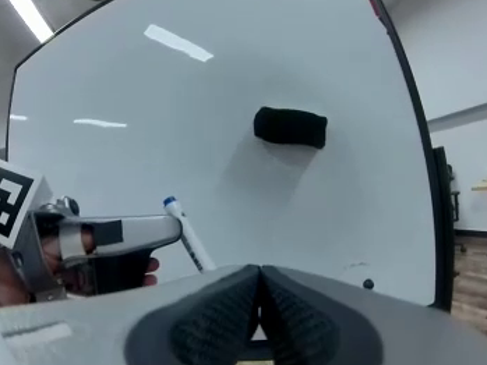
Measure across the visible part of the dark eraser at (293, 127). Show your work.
Actual size ~ 11.6 cm
Edges: (254, 123), (326, 131)
Size in pixels = sqrt((326 - 254)**2 + (131 - 123)**2) = 72 px
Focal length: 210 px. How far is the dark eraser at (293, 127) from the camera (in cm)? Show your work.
Distance from the camera = focal length * actual size / size in pixels = 210 * 11.6 / 72 = 33.8 cm
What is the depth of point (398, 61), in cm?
35.1
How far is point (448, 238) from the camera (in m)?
0.31
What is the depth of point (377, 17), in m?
0.36
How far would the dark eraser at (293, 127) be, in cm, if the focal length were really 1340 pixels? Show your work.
Distance from the camera = focal length * actual size / size in pixels = 1340 * 11.6 / 72 = 215.9 cm
